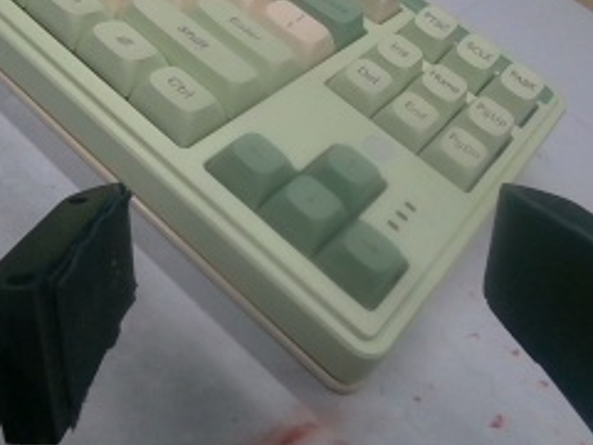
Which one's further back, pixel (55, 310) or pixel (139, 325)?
Pixel (139, 325) is deeper.
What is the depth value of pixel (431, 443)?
That's 0.142 meters.
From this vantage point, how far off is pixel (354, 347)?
About 0.128 meters.
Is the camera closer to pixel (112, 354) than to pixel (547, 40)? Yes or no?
Yes.
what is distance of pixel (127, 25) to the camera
I'd say 0.154 meters.
